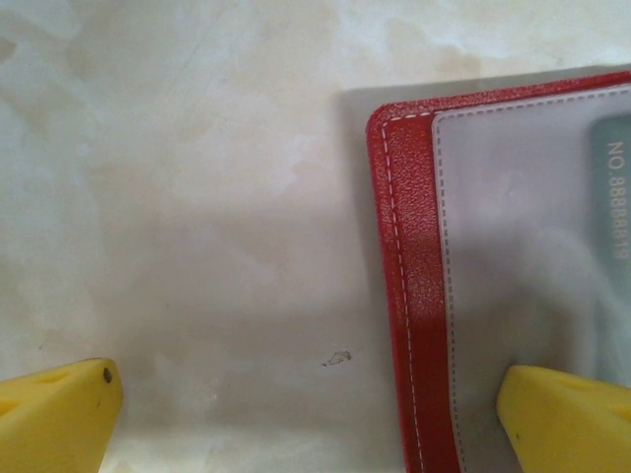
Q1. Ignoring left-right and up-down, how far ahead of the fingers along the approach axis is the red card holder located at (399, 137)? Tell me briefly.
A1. Still 1.5 centimeters.

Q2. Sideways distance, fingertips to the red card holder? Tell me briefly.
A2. From here, 1.8 centimeters right.

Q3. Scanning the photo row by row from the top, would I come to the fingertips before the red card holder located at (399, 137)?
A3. No.

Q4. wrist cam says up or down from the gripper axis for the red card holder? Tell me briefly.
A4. In the picture, up.

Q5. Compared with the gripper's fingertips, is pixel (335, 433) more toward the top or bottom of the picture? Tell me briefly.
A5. Pixel (335, 433) is nearer the bottom of the picture than the gripper's fingertips.

